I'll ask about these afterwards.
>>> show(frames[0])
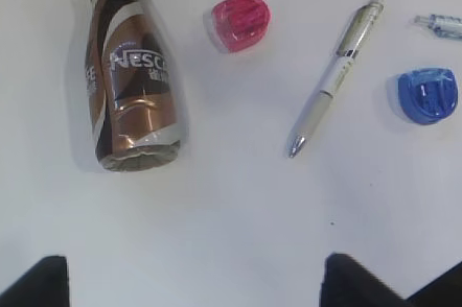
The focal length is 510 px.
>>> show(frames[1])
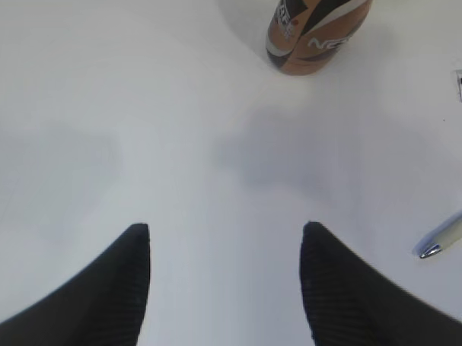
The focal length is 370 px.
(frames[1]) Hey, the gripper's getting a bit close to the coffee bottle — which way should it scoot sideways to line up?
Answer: Right
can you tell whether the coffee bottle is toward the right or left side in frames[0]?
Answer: Left
